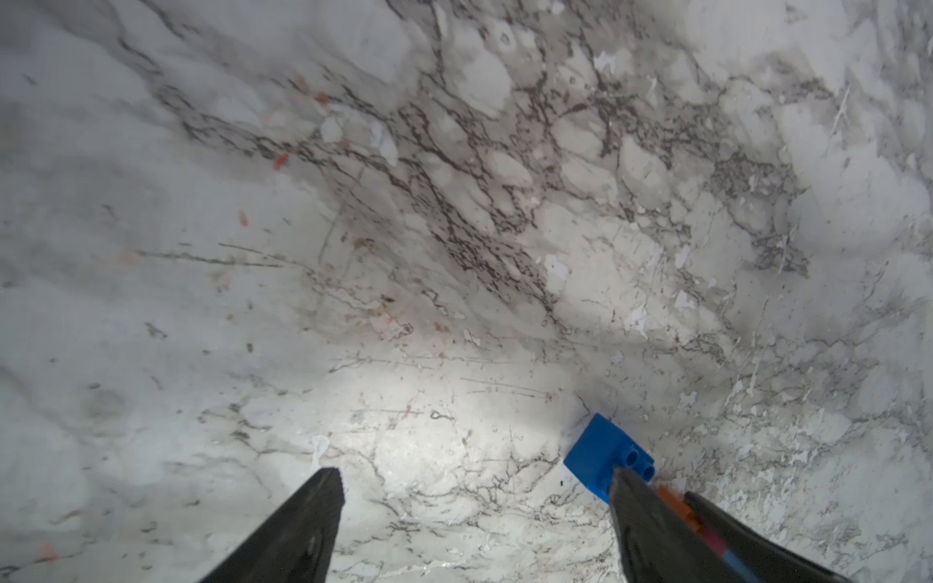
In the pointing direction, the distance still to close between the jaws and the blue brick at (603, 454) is 2 inches.
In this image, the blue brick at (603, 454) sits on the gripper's right.
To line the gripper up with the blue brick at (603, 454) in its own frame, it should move 3 inches to the right and 2 inches down.
